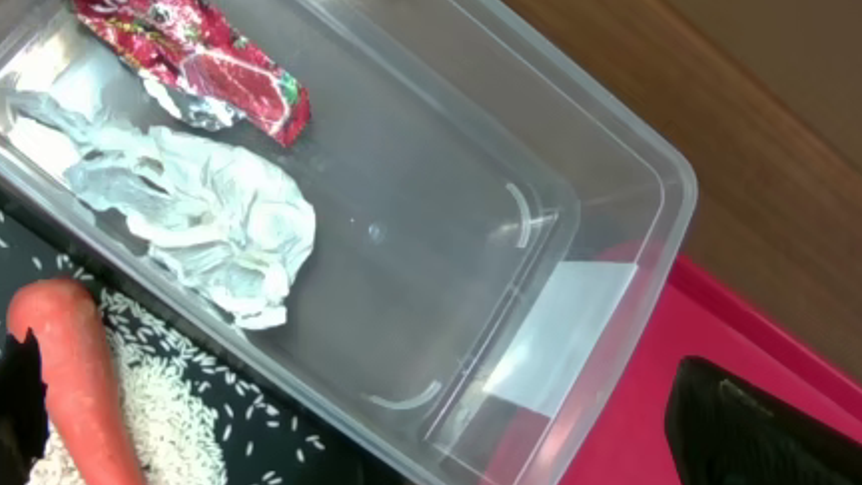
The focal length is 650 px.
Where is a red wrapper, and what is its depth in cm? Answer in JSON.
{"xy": [142, 8], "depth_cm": 34.4}
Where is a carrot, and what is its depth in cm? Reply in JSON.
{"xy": [52, 306], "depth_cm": 28.3}
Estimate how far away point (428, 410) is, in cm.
34.4
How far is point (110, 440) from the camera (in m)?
0.285
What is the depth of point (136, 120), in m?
0.340
